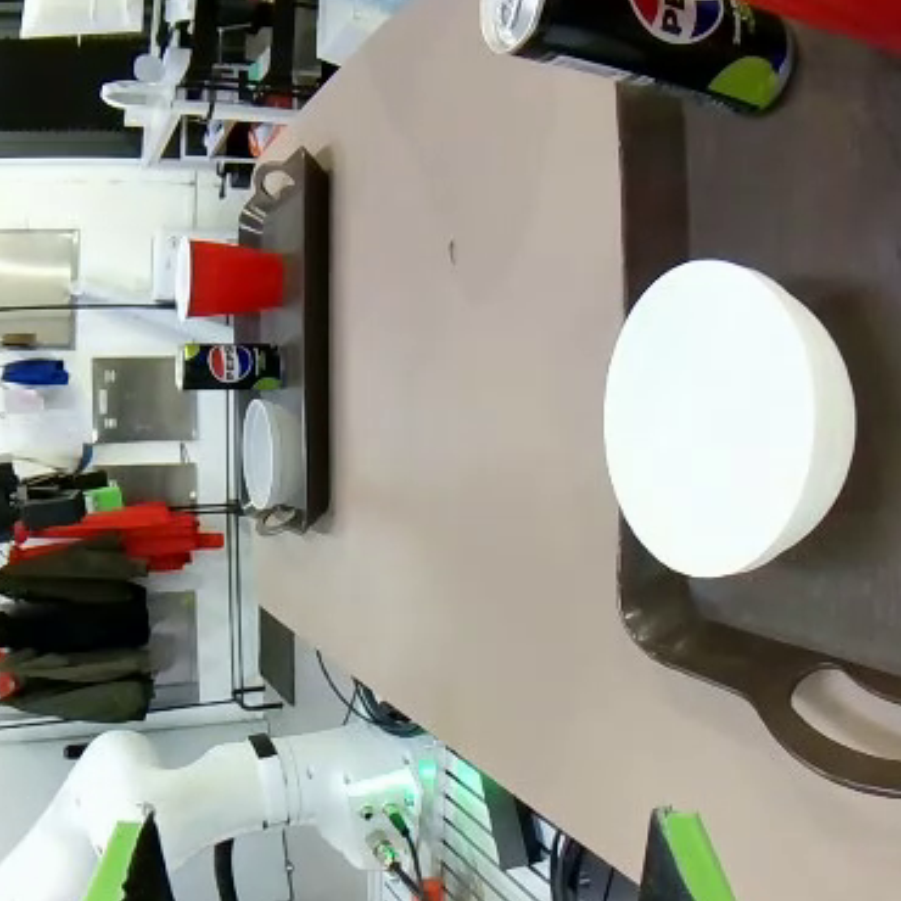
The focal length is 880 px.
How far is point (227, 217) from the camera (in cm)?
411.5
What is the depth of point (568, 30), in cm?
26.2
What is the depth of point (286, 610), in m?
1.027
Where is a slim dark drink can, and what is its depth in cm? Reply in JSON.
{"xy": [203, 368], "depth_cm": 93.0}
